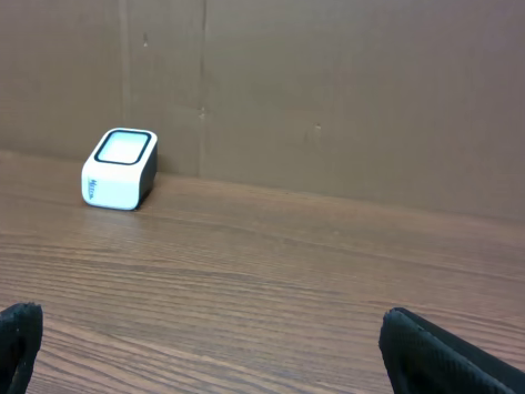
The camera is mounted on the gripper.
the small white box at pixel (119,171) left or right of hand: left
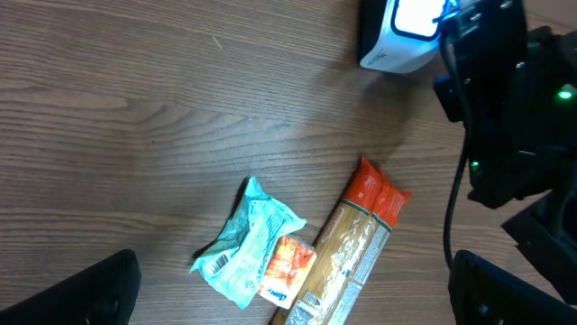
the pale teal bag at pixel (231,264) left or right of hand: left
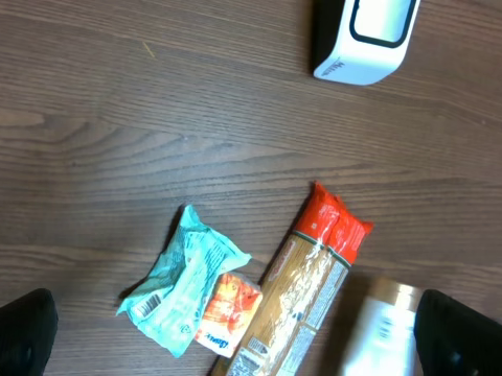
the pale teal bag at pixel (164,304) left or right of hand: left
